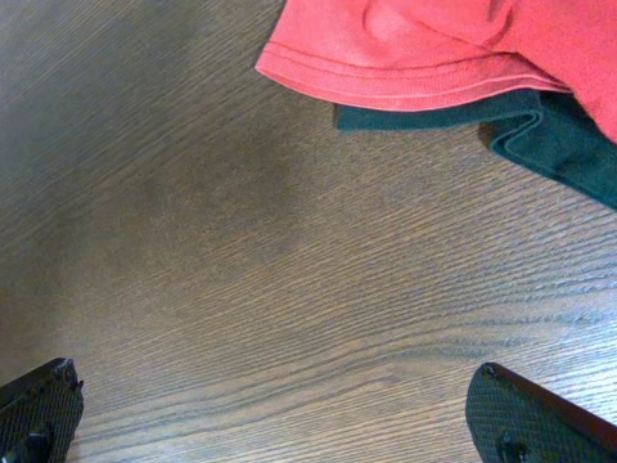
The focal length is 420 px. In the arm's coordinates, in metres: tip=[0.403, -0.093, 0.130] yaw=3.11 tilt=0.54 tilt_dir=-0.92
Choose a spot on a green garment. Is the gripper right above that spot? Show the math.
Green garment: at (586, 153)
Where the gripper would land: (366, 291)
Offset right in the image ≈ 0.096 m
Offset up in the image ≈ 0.067 m
Image right, in the arm's axes = (cos(yaw), sin(yaw)) = (cos(3.11), sin(3.11)) = (-1.000, 0.032)
Image up, in the arm's axes = (-sin(yaw), cos(yaw)) = (-0.032, -1.000)
Move = offset right × image right + offset up × image up = 0.096 × (-1.000, 0.032) + 0.067 × (-0.032, -1.000) = (-0.098, -0.064) m
New position = tip + move = (0.403, -0.093) + (-0.098, -0.064) = (0.305, -0.157) m
Distance to move = √((-0.098)² + (-0.064)²) = 0.117 m
Lined up (within 0.02 m)? 0.117 ≥ 0.02, so no
